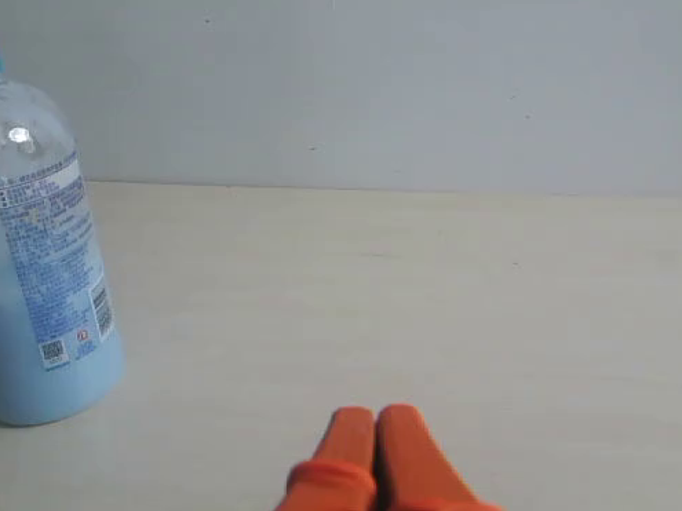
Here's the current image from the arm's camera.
[INFO] the bottle at (15,262) forward distance from tips along the gripper's pointing direction: 22.9 centimetres
[INFO] lateral gap from the jaws to the bottle at (15,262): 17.8 centimetres to the left
